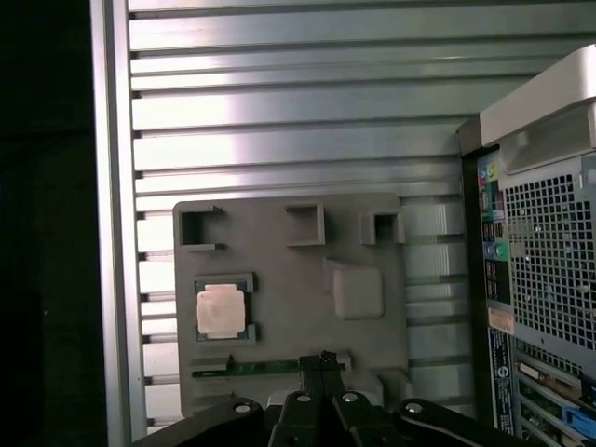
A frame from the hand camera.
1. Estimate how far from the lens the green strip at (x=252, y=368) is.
33.6cm
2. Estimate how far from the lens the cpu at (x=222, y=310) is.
33.5cm
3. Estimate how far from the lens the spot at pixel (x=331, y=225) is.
35.6cm
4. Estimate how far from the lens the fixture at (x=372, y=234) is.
31.5cm
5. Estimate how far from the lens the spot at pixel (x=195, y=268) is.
35.1cm
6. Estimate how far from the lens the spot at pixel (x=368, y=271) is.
21.6cm
